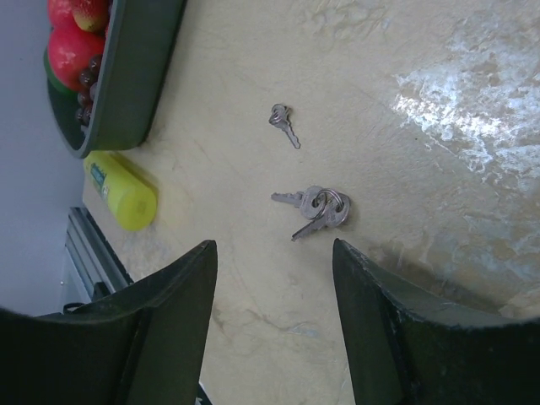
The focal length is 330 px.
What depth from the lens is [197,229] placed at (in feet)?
0.945

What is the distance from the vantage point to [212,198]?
0.272 m

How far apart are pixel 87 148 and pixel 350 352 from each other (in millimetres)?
309

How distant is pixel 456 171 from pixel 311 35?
11.9cm

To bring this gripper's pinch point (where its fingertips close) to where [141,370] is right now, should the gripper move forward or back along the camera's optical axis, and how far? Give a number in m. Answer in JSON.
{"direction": "back", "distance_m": 0.082}

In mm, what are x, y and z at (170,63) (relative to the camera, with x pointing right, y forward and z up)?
(-106, 327, 143)

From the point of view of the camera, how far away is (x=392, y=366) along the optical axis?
71 millimetres

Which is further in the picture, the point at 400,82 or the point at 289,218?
the point at 289,218

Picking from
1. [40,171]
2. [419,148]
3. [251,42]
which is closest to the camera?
[419,148]

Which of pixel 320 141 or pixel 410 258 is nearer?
pixel 410 258

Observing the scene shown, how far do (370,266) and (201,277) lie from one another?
5.8cm

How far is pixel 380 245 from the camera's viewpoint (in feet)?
0.540

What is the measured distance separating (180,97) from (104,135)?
0.278 feet

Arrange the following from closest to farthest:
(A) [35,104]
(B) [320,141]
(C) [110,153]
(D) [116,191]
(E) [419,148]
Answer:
(E) [419,148] → (B) [320,141] → (D) [116,191] → (C) [110,153] → (A) [35,104]

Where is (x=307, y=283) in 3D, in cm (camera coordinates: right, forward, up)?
(1.8, 19.9, -4.5)

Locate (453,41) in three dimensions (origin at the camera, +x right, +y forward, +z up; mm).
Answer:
(76, 141, 71)

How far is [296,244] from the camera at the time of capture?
0.205 m

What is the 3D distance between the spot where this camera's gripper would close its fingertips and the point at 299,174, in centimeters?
6.8

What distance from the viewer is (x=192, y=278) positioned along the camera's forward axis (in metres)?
0.106

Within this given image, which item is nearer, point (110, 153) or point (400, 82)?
point (400, 82)

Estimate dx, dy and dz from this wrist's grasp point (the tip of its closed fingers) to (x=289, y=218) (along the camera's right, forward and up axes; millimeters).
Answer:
(10, 59, 11)

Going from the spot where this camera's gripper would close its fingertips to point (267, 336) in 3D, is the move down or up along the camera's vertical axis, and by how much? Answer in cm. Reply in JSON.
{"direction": "down", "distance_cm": 6.9}

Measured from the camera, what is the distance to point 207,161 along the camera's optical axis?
0.277 metres

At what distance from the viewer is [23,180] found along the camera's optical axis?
512mm

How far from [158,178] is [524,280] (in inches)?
12.33

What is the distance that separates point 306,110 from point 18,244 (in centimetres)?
58.2

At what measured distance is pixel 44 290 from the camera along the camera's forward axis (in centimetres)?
60.8
